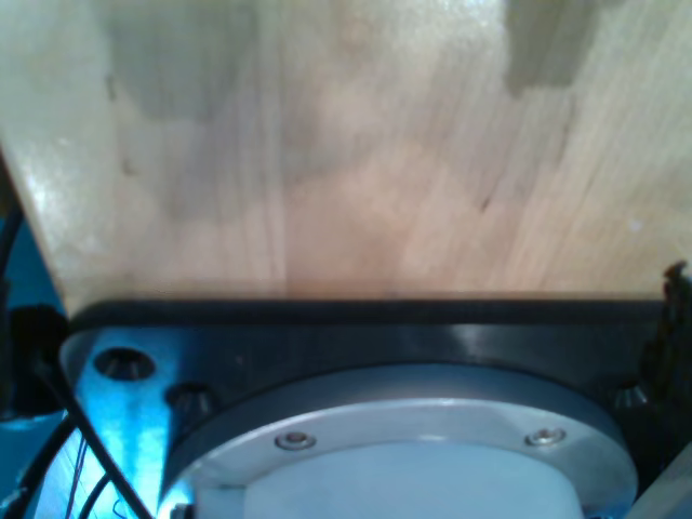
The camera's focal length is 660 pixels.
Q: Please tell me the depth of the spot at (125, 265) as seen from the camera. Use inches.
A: 4.8 in.
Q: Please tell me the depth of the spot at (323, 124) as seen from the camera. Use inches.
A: 4.0 in.
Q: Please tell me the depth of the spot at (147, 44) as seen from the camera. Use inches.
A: 3.6 in.
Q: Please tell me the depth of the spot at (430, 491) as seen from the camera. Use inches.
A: 5.1 in.
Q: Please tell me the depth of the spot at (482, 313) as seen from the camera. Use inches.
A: 5.2 in.
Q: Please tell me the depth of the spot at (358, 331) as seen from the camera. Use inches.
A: 5.1 in.
